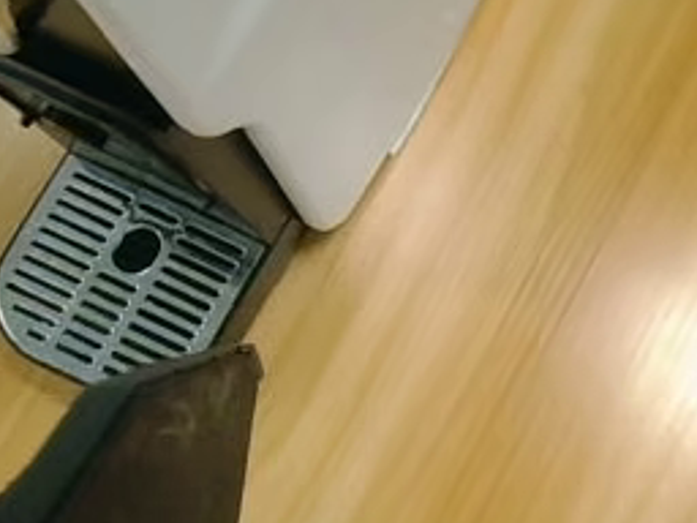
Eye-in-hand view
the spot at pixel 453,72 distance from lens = 37.0 cm
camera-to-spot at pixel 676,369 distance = 30.9 cm
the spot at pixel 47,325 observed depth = 33.2 cm
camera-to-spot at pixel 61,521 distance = 8.3 cm
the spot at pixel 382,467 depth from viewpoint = 31.8 cm
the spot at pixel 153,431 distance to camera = 10.1 cm
